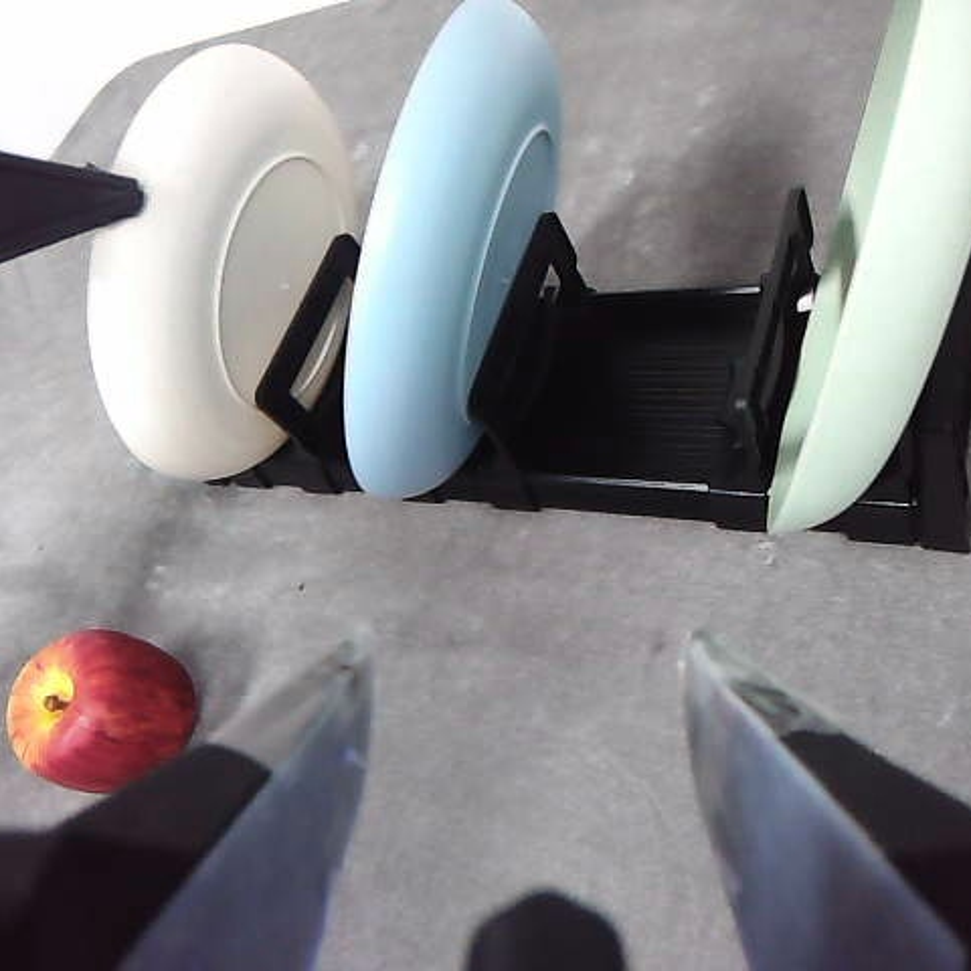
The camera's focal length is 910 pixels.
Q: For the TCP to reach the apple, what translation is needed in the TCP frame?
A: 18.3 cm to the left; 15.6 cm down; 21.5 cm forward
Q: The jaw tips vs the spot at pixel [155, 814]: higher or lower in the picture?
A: higher
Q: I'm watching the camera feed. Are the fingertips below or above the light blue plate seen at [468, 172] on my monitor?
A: below
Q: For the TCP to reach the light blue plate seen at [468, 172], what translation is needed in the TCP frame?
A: 1.9 cm to the left; 6.0 cm up; 18.7 cm forward
